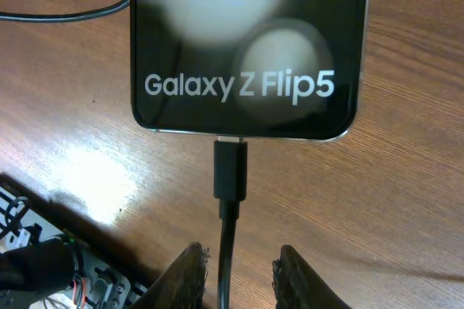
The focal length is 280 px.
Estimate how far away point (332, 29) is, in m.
0.07
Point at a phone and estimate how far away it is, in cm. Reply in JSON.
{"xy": [248, 64], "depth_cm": 8.1}
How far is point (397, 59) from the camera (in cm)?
27.0
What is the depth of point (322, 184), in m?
0.29
